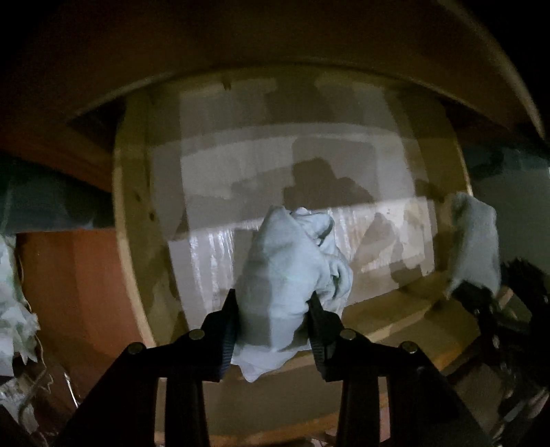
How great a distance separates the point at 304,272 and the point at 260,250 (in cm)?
2.5

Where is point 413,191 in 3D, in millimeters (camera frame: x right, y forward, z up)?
(204, 251, 65)

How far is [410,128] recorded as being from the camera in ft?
0.832

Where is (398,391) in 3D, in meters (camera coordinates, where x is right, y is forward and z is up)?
(0.042, 0.046, -0.052)

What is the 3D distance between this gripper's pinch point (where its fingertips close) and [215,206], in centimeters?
12.9

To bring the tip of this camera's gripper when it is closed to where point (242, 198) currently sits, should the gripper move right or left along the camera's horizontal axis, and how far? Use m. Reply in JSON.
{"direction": "left", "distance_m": 0.032}

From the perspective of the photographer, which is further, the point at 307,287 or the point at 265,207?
the point at 265,207

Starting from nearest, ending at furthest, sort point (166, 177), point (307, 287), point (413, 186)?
point (307, 287)
point (166, 177)
point (413, 186)

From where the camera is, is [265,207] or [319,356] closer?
[319,356]

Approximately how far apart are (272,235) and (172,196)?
16.1 centimetres

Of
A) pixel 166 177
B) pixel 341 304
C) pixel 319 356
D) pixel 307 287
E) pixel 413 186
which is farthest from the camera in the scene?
pixel 413 186

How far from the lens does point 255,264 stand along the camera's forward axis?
0.346ft

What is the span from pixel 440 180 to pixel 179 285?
379 millimetres

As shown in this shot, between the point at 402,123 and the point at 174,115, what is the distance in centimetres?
33.2

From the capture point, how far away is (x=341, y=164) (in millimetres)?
239

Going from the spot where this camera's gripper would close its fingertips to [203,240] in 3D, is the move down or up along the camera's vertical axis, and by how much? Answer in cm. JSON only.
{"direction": "up", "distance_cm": 3.1}

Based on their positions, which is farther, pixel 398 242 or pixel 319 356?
pixel 398 242

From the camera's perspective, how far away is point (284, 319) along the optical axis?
0.314ft

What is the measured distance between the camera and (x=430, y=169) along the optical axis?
0.245m

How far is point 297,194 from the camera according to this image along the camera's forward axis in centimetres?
23.3

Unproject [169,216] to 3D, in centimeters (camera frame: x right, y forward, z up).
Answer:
(-11.4, 21.6, 2.2)

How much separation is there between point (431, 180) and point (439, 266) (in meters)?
0.135

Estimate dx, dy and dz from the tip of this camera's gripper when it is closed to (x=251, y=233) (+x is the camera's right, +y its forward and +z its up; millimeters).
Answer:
(-22, 96, 37)

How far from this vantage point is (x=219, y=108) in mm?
221

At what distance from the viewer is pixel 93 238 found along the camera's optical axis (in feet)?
1.444

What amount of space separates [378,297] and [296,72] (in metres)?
0.299

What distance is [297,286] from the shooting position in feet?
0.327
